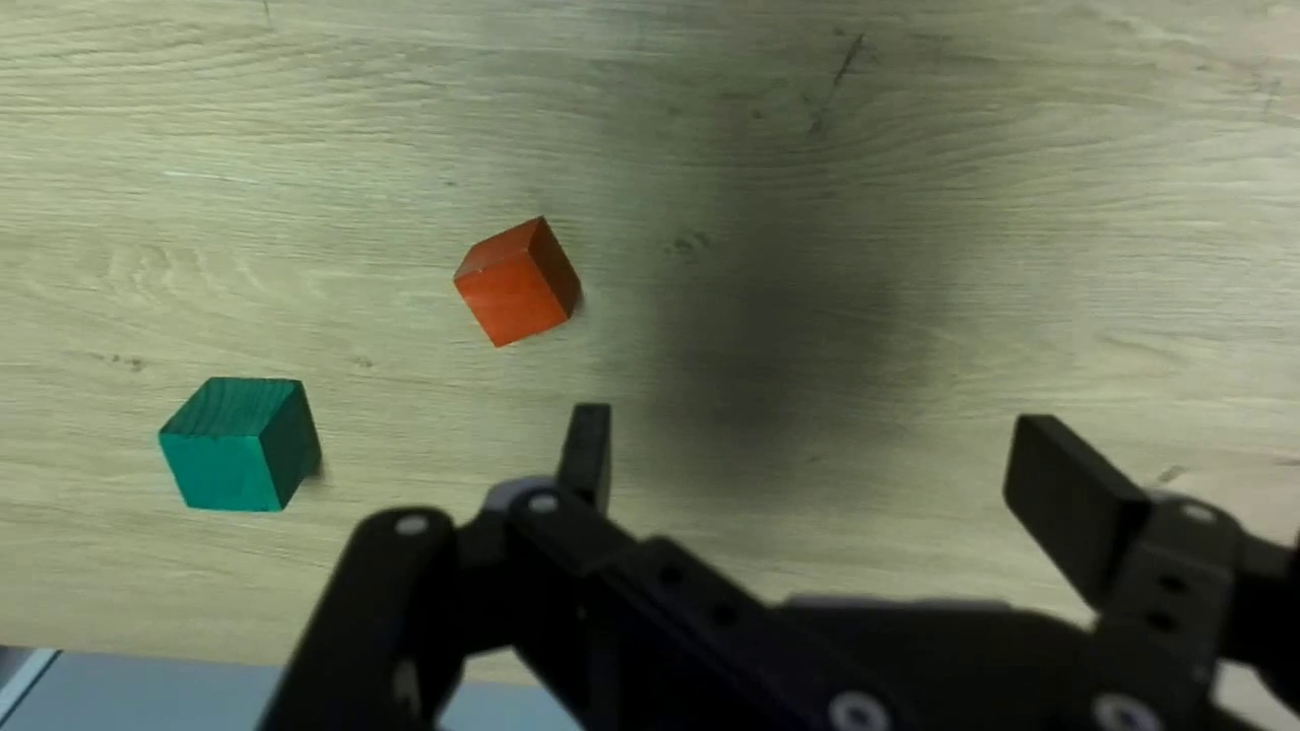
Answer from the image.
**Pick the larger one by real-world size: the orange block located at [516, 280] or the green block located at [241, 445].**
the green block

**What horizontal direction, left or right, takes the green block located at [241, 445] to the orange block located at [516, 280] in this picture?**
right

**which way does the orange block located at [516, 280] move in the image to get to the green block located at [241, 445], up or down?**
down

